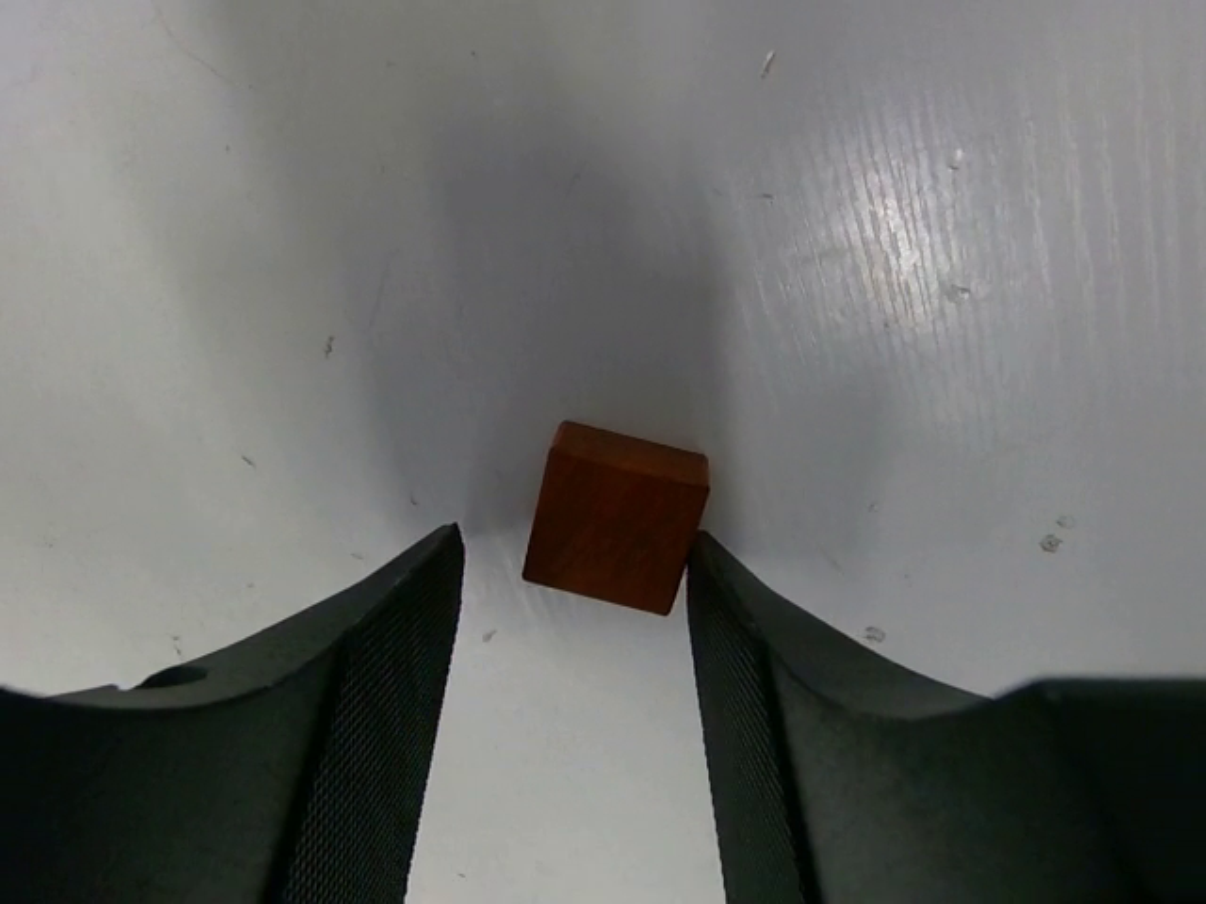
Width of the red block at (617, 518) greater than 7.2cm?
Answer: No.
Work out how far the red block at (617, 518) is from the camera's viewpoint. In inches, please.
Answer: 5.4
